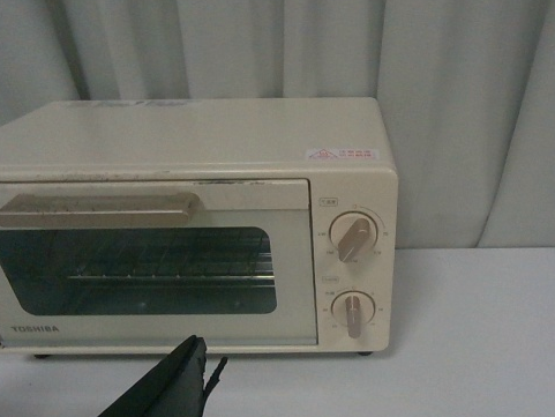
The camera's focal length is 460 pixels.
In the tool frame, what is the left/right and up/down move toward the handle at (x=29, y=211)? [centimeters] Left 21.6 centimeters and down 7.1 centimeters
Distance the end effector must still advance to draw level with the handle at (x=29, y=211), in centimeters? 19.8 centimeters
